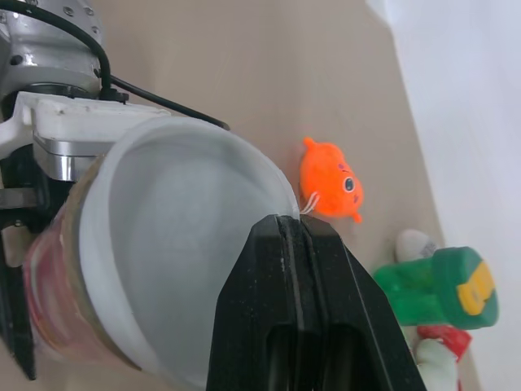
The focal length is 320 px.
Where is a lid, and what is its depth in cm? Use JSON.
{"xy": [466, 288], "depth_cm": 30.2}
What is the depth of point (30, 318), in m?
0.139
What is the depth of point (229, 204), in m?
0.108
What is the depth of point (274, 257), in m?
0.068
